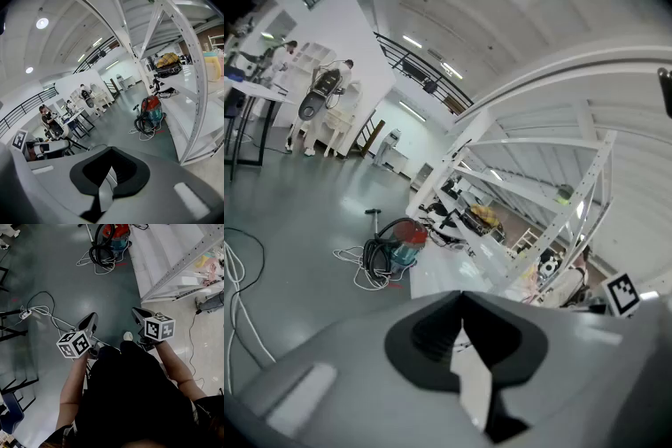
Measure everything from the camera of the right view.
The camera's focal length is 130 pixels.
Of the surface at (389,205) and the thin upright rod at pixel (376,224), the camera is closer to the thin upright rod at pixel (376,224).
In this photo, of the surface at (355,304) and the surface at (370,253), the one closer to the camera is the surface at (355,304).
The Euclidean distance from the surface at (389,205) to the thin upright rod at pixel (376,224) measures 0.83 m.
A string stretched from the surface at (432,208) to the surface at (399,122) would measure 4.46 m.
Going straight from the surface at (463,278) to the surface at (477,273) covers 0.29 m.
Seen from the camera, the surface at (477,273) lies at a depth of 1.34 m.
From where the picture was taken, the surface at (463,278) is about 1.11 m away.
